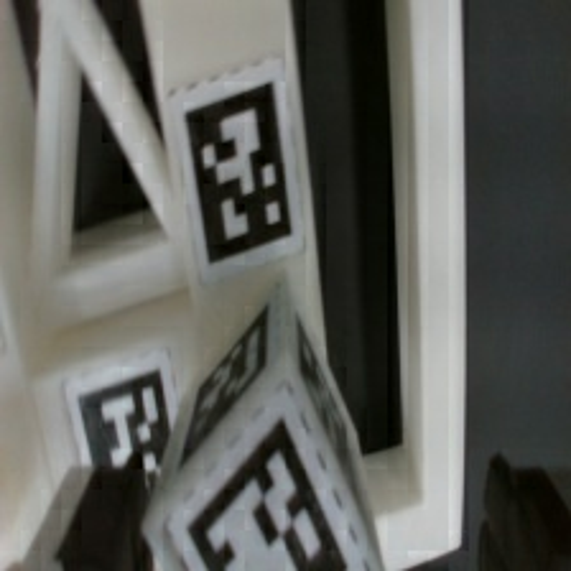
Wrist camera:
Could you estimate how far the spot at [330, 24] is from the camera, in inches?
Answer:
7.1 inches
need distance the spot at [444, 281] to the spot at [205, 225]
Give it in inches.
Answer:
4.7 inches
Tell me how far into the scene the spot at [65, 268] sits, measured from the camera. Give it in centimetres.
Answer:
10.1 centimetres
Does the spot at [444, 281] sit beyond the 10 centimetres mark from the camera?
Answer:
Yes
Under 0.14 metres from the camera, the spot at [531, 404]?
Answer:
No
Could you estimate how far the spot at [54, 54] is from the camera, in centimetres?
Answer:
9.2 centimetres
